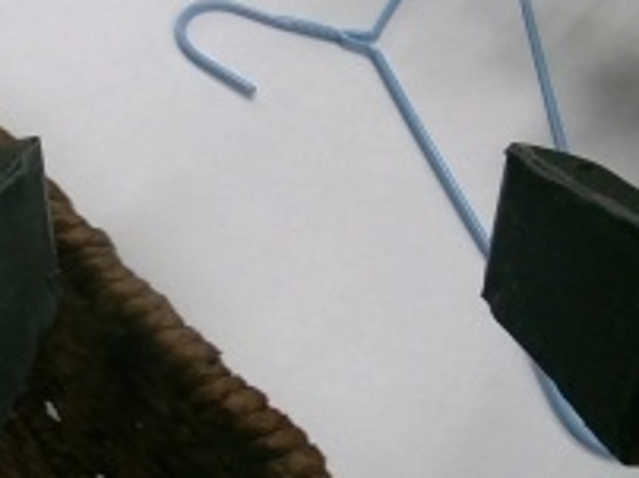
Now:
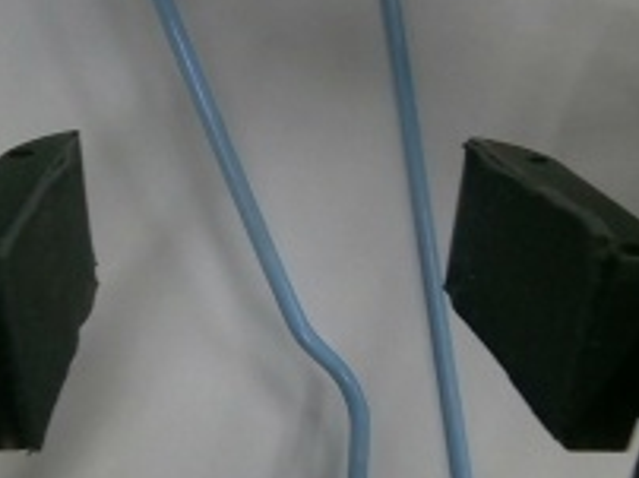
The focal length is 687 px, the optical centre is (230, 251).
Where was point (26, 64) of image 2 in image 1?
[381, 123]
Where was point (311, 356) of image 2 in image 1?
hidden
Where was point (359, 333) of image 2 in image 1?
hidden
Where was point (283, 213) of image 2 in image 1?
hidden
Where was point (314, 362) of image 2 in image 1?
hidden
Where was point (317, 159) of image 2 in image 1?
hidden
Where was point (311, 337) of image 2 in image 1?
hidden
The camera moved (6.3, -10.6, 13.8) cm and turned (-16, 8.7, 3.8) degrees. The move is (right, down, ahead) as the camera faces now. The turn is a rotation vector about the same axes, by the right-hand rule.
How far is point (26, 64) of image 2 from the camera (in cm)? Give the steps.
In image 1: (381, 123)
Lens distortion: small
Without the rotation = (381, 123) rotated by (16, -8.7, -3.8) degrees = (267, -95)
Disparity in x = 267 - 26 = 241 px
Pixels from centre = 267 - 230 = 37 px
Depth = (focal length * move right - pixels from centre * move ahead) / disparity = (687 * 6.3 - 37 * 13.8) / 241 = (4328.1 - 510.6) / 241 = 3817.5 / 241 = 15.8 cm
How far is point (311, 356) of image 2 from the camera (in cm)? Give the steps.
In image 1: hidden, so can't triangulate
Estimated depth ≈ 16.0 cm
